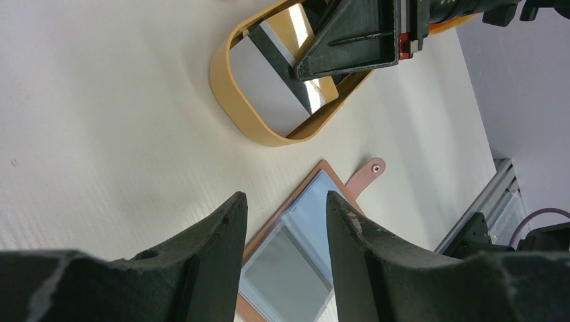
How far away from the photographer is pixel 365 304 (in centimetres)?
7.2

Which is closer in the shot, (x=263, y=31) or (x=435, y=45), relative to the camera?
(x=263, y=31)

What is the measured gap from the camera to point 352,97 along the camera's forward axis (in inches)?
13.21

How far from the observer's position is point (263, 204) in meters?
0.254

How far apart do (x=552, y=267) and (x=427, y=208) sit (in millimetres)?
411

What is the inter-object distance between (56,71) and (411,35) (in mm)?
244

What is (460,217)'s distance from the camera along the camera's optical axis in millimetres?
458

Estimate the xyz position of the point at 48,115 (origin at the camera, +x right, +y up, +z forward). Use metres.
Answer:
(-0.146, 0.028, 0.174)

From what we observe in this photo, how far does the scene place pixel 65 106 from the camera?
17.9cm

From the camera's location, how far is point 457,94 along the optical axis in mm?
494

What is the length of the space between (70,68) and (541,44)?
0.676 metres

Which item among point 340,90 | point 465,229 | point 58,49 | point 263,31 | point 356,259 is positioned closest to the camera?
point 356,259

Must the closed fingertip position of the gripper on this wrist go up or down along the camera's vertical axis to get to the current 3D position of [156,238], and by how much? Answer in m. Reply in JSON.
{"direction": "down", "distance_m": 0.035}

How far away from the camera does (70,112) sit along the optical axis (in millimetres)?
180

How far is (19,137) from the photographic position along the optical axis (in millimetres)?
165

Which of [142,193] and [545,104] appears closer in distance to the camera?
[142,193]

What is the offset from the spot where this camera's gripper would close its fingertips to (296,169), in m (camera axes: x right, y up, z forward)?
(0.009, 0.012, 0.129)

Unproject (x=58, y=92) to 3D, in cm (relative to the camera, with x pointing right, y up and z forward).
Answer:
(-14.3, 4.3, 17.7)

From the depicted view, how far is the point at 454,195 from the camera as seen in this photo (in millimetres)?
451

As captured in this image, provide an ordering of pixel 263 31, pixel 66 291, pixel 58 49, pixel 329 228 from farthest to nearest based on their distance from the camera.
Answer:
pixel 263 31, pixel 58 49, pixel 329 228, pixel 66 291

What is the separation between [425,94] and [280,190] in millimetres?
298

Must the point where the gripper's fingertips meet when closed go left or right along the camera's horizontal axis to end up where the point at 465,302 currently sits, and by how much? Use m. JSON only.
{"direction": "right", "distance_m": 0.024}

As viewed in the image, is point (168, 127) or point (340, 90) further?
point (340, 90)

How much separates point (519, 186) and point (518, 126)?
0.138m

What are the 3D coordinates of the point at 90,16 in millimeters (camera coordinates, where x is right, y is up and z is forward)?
(-133, 97, 191)

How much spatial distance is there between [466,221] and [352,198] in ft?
0.894

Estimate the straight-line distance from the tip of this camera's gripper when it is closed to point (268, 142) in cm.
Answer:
9.4
